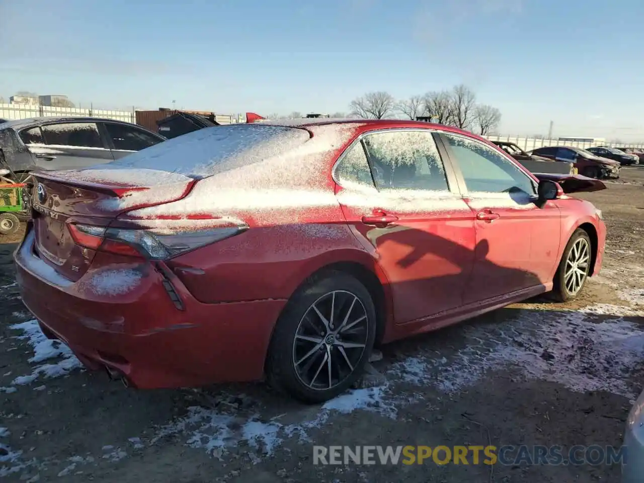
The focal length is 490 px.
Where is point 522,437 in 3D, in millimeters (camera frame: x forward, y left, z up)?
(2516, -1022, -999)

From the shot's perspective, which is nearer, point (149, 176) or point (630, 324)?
point (149, 176)

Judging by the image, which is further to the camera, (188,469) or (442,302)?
(442,302)

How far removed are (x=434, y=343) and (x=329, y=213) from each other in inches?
61.6

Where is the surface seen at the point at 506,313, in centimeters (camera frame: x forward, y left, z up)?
(433, -162, -63)

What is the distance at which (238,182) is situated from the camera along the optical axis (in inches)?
93.8

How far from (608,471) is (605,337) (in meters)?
1.79

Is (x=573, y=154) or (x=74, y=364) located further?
(x=573, y=154)

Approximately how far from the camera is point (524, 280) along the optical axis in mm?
3932

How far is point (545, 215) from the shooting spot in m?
3.98

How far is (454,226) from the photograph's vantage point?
3.21 m

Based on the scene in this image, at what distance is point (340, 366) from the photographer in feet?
9.14

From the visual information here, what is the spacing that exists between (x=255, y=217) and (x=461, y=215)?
1.54 meters

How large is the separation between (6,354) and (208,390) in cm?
141

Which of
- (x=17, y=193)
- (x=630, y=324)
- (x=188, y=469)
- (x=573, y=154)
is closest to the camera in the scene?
(x=188, y=469)

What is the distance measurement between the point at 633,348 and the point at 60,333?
3.75 metres

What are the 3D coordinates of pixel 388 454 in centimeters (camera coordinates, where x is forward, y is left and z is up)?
(234, -32, -101)

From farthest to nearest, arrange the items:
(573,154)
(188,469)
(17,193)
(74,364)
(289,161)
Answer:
(573,154) > (17,193) > (74,364) > (289,161) > (188,469)

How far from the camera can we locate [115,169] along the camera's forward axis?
270 cm

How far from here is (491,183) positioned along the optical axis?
3.71 m

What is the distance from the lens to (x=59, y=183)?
2.41 m

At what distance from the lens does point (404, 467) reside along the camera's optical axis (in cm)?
226

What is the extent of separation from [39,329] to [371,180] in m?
2.58
